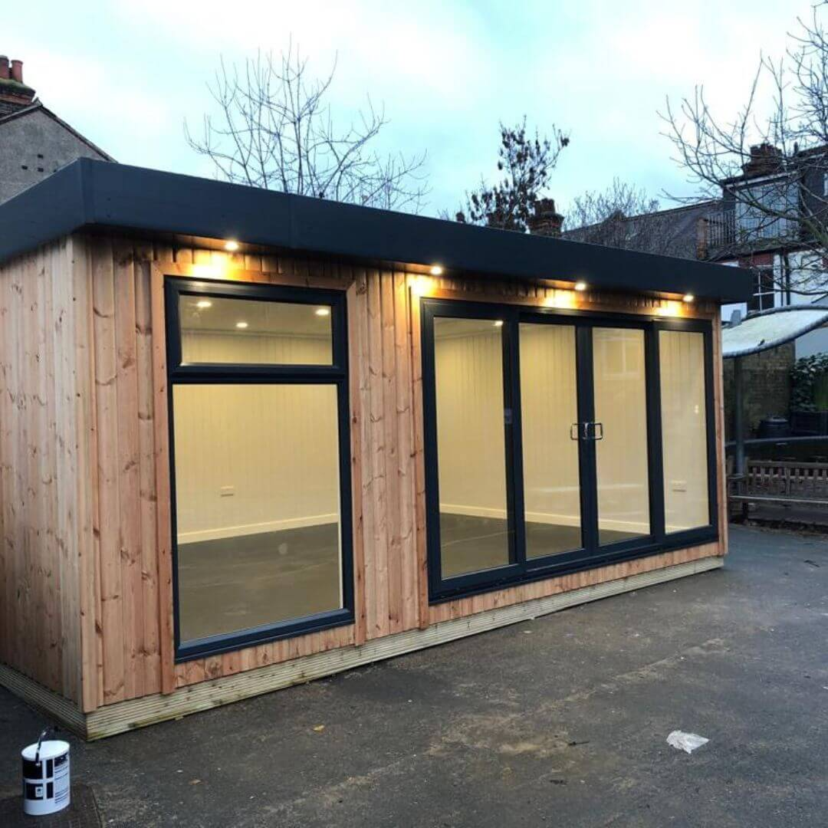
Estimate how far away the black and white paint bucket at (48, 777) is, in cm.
308.2
